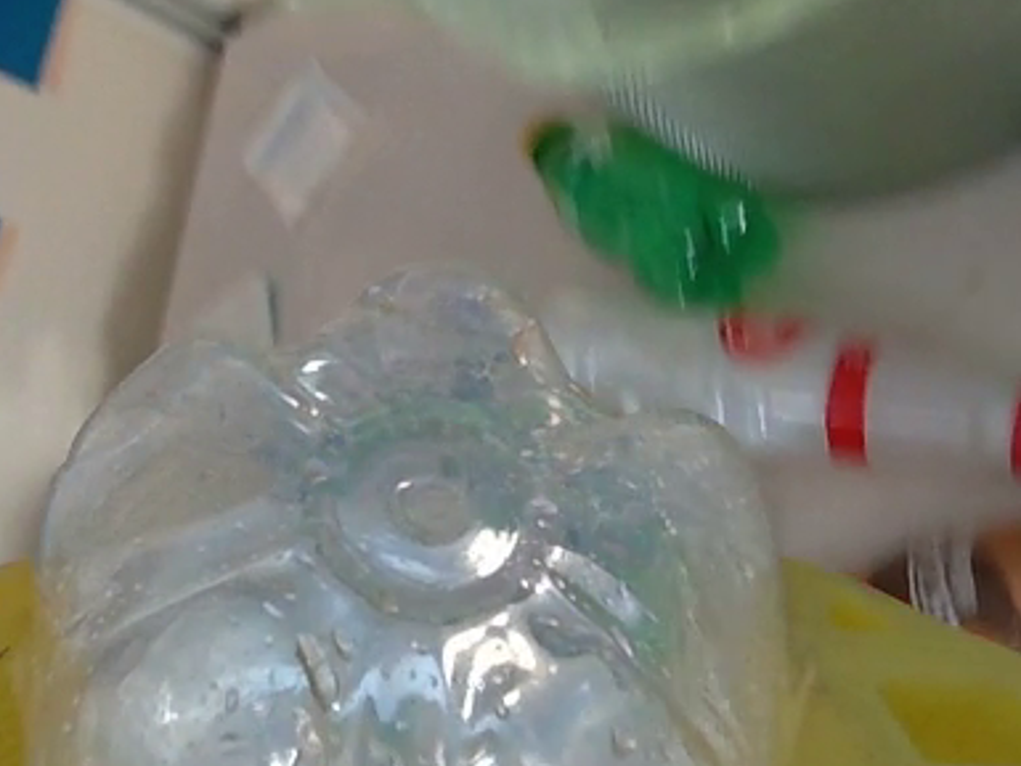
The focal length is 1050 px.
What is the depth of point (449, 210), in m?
0.625
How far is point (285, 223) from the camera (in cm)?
74.6
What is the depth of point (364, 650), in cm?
6.6
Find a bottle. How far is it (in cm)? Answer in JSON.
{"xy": [791, 385], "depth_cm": 38.2}
